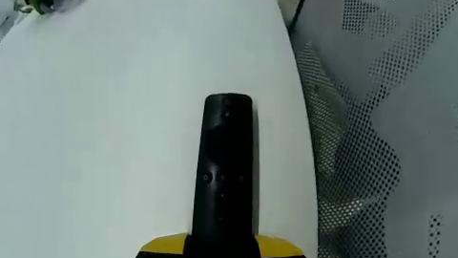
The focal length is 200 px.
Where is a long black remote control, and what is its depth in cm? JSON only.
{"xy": [219, 242], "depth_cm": 10.5}
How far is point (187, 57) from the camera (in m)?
0.20
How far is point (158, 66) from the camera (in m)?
0.20
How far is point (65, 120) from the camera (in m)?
0.17
